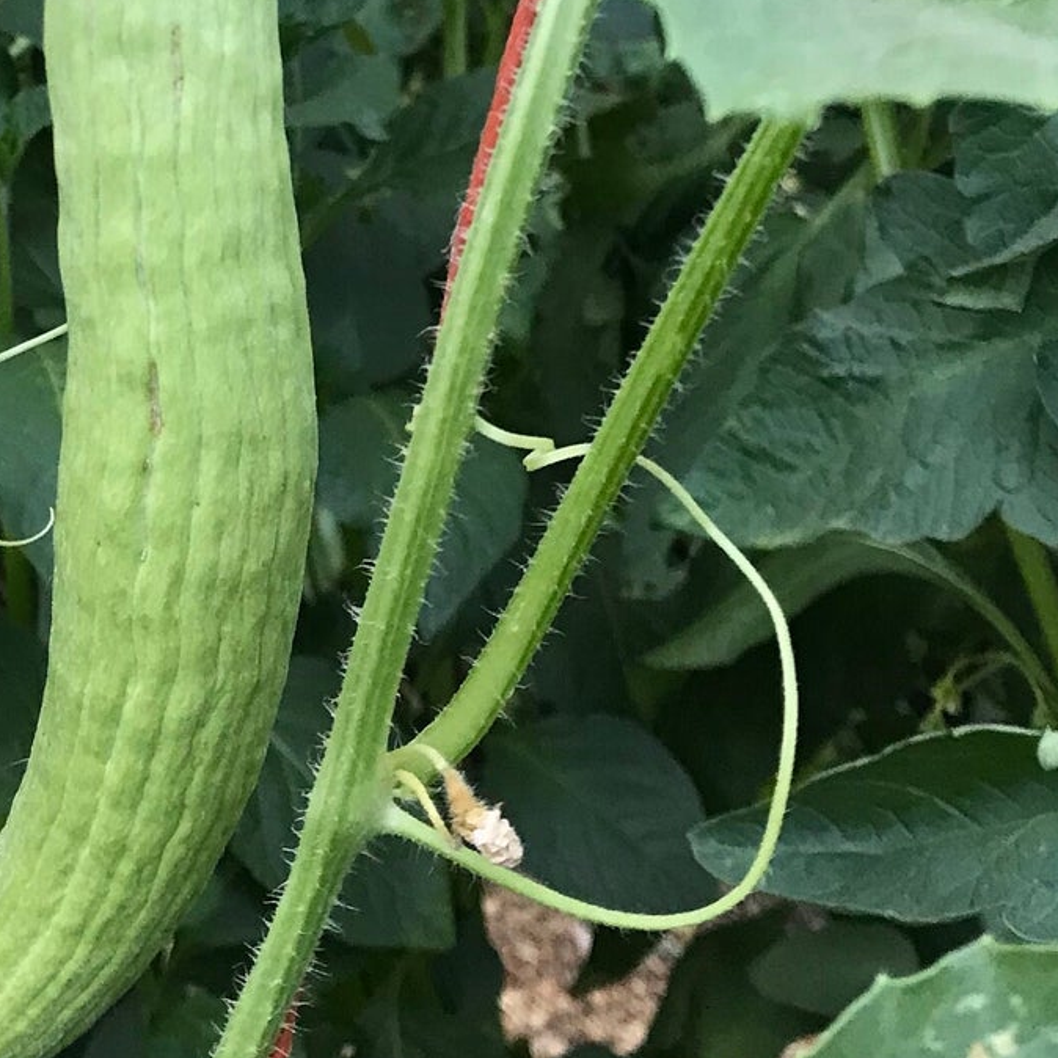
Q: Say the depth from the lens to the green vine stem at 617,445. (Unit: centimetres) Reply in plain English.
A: The z-distance from the camera to the green vine stem at 617,445 is 49.1 cm.
